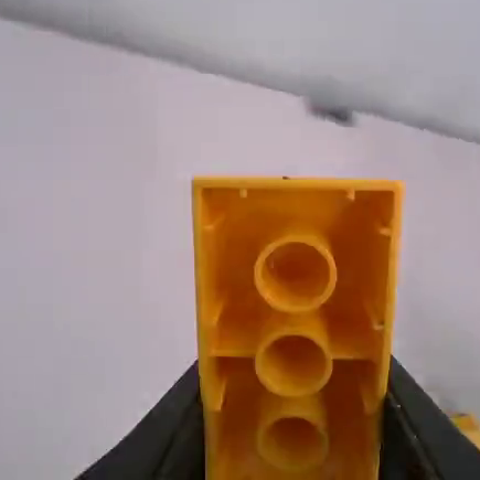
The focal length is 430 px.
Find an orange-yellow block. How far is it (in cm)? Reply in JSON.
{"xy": [296, 381], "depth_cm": 7.4}
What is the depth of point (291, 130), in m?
0.49
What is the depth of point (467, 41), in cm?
52.9
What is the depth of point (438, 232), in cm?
52.0
